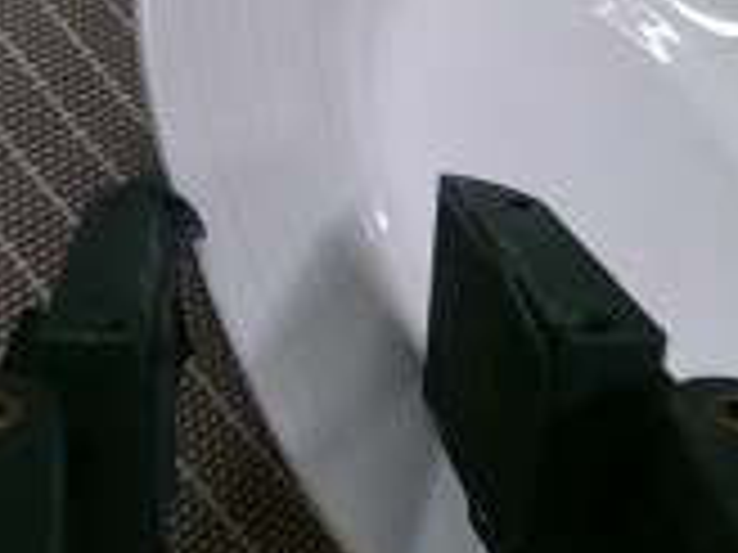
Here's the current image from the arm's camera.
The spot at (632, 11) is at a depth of 21.1 centimetres.
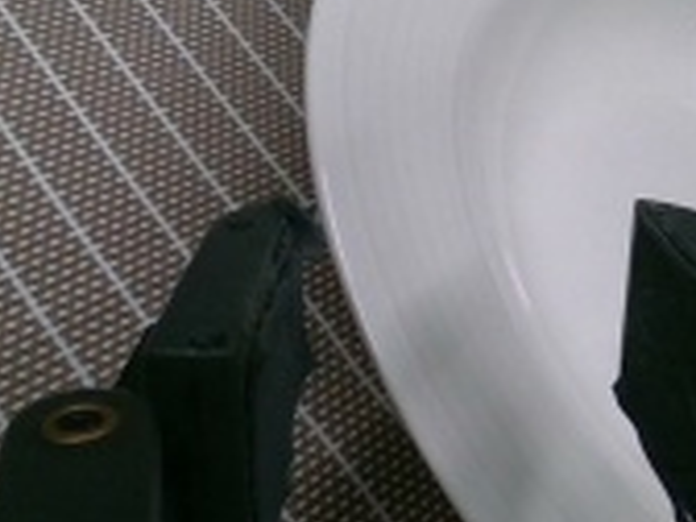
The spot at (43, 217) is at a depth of 14.5 centimetres.
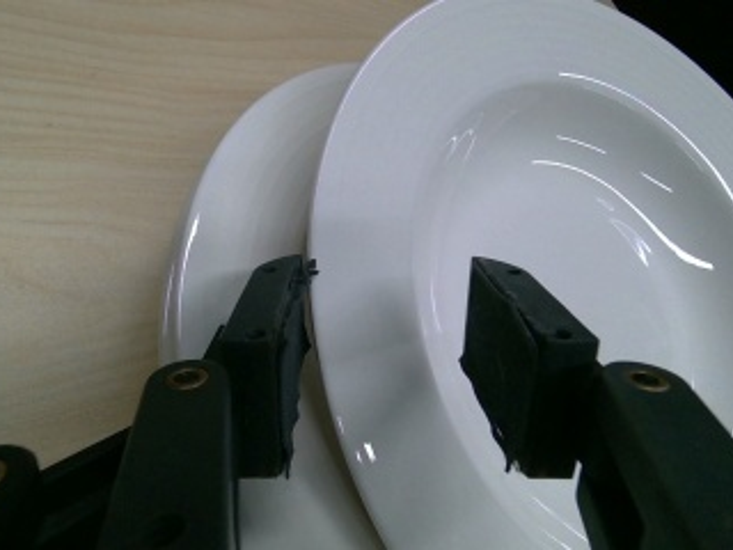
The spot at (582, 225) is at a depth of 20.5 centimetres.
